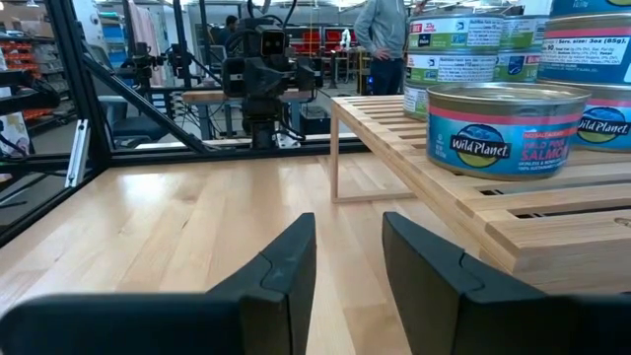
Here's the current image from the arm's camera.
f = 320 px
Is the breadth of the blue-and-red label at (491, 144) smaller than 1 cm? nope
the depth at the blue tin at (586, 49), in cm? That's 22 cm.
